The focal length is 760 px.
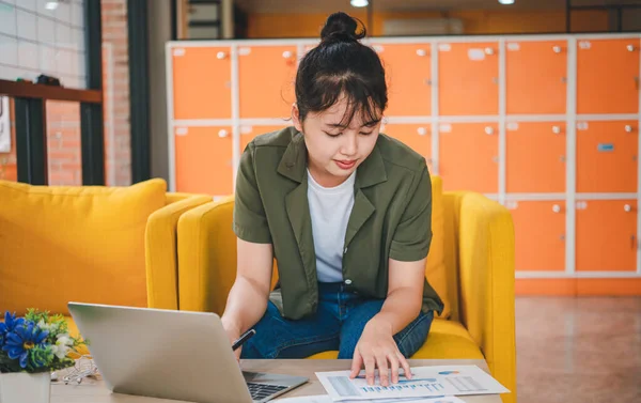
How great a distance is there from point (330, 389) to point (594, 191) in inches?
158

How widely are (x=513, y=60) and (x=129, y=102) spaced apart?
245cm

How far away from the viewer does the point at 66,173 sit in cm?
391

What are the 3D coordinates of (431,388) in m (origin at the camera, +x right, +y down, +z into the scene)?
(0.17, 0.28, 1.15)

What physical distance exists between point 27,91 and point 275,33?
81.2 inches

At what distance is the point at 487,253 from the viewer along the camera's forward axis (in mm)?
1821

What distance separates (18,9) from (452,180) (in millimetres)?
2702

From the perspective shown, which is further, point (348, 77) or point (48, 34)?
point (48, 34)

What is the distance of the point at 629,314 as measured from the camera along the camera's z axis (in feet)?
13.7

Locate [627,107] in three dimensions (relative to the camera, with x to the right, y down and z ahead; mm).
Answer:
(1910, -584, 4699)

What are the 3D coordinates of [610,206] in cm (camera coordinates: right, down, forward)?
(182, 3, 475)

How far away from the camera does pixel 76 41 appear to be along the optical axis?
3969 millimetres

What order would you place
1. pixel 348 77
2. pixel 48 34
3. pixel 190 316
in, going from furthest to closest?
pixel 48 34 → pixel 348 77 → pixel 190 316

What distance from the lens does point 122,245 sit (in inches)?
92.9

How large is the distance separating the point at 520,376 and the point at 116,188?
175 centimetres

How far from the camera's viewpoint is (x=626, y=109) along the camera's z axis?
4.70 m

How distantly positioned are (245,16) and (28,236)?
2.98 meters

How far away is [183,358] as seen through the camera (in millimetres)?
1074

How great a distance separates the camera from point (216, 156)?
15.8 ft

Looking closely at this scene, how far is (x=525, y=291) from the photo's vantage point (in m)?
4.76

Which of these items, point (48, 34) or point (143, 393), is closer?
point (143, 393)

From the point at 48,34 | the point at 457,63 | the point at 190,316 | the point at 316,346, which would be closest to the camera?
the point at 190,316

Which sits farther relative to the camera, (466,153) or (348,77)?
(466,153)
